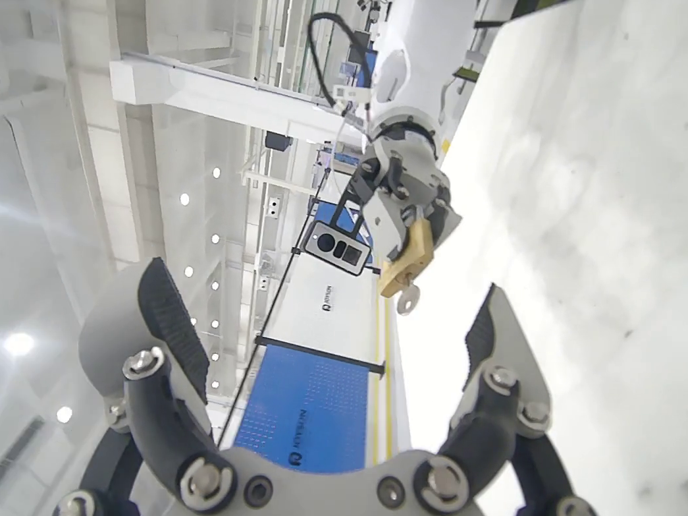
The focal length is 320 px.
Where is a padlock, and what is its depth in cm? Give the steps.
Pixel: (409, 255)
Endpoints: (382, 295), (430, 229)
Span in the image = √((430 − 382)² + (295 − 229)²) = 82 px
Actual span ≈ 4.9 cm
Distance = focal length × actual span / span in the image = 320 × 4.9 / 82 = 19.1 cm
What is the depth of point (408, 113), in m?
0.287
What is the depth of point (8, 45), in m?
2.440
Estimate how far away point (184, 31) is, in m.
3.749
